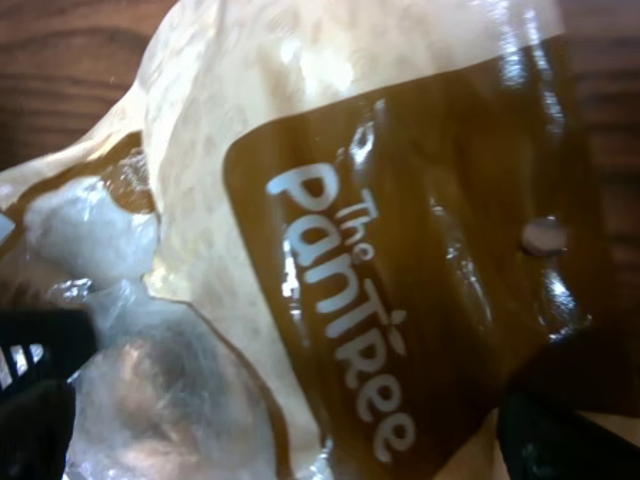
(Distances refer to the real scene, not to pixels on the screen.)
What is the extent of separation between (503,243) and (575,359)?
2.5 centimetres

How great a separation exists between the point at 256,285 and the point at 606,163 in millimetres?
74

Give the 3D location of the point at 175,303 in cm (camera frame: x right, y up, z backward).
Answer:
(-4.2, -1.8, -13.1)

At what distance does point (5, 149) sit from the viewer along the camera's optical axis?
0.17 m

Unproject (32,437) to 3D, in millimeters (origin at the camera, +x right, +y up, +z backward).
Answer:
(-50, -35, -77)

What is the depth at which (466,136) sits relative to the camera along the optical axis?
0.09 m

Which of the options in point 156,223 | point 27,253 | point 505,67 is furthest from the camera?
point 27,253

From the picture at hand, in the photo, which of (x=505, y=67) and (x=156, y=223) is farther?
(x=156, y=223)

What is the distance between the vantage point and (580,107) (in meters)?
0.08

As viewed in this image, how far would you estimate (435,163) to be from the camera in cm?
9.3

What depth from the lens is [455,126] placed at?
0.299ft

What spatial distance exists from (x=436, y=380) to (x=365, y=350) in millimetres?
16

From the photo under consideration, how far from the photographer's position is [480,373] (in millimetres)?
99

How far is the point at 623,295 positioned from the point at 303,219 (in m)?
0.06

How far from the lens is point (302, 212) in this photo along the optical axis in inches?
3.97

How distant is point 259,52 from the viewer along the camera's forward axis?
0.332 ft

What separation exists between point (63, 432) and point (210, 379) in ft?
0.14

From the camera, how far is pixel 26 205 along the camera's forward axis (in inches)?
5.85

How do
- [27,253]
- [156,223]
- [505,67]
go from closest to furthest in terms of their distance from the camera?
[505,67] < [156,223] < [27,253]

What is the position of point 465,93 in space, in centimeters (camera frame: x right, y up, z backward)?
(2.7, 2.8, -8.9)

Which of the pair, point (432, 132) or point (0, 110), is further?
point (0, 110)

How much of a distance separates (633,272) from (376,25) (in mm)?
65

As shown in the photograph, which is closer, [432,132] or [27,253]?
[432,132]
